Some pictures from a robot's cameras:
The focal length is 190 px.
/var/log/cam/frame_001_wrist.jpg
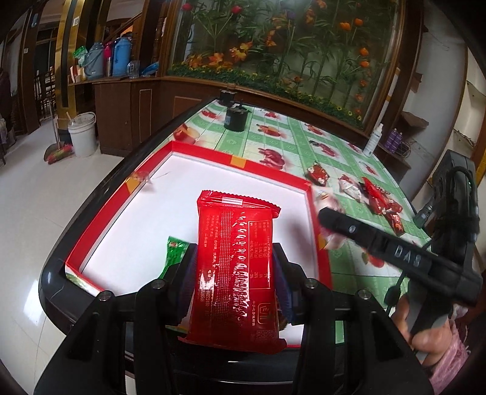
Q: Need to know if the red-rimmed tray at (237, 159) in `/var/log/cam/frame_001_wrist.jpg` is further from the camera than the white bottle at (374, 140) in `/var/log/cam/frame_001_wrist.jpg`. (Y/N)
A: N
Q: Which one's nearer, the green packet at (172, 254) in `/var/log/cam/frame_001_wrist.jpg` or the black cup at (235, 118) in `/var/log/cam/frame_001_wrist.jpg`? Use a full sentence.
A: Between the green packet at (172, 254) in `/var/log/cam/frame_001_wrist.jpg` and the black cup at (235, 118) in `/var/log/cam/frame_001_wrist.jpg`, the one that comes first in depth is the green packet.
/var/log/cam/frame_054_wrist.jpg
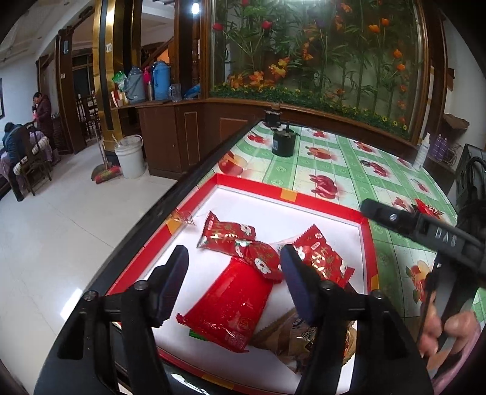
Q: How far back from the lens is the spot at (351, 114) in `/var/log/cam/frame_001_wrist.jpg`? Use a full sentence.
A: From the lens, the spot at (351, 114) in `/var/log/cam/frame_001_wrist.jpg` is about 123.7 centimetres away.
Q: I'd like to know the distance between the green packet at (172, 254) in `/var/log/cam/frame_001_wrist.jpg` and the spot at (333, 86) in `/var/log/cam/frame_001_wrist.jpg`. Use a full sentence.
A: The Euclidean distance from the green packet at (172, 254) in `/var/log/cam/frame_001_wrist.jpg` to the spot at (333, 86) in `/var/log/cam/frame_001_wrist.jpg` measures 162.8 centimetres.
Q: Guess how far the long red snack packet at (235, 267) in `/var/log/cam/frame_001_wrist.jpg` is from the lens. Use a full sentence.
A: The photo places the long red snack packet at (235, 267) in `/var/log/cam/frame_001_wrist.jpg` at a depth of 10.5 centimetres.
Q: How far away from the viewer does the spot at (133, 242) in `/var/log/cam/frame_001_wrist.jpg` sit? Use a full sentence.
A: The scene depth at the spot at (133, 242) in `/var/log/cam/frame_001_wrist.jpg` is 17.8 centimetres.
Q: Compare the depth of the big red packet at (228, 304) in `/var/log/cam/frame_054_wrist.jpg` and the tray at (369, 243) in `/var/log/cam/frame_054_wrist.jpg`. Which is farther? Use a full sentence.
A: Of the big red packet at (228, 304) in `/var/log/cam/frame_054_wrist.jpg` and the tray at (369, 243) in `/var/log/cam/frame_054_wrist.jpg`, the more remote from the camera is the tray.
